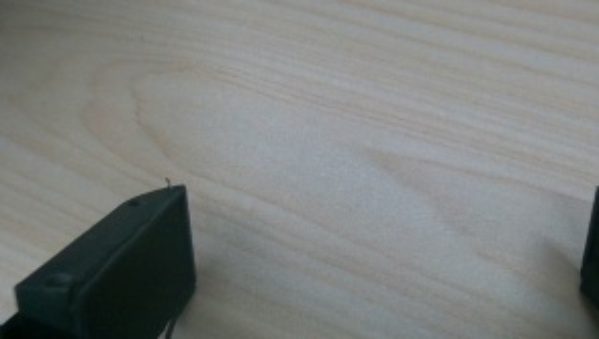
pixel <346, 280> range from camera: 100 millimeters
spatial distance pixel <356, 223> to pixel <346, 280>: 14 millimeters
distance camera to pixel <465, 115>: 118 millimeters
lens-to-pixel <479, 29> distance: 132 millimeters
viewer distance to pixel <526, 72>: 123 millimeters
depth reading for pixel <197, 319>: 100 millimeters
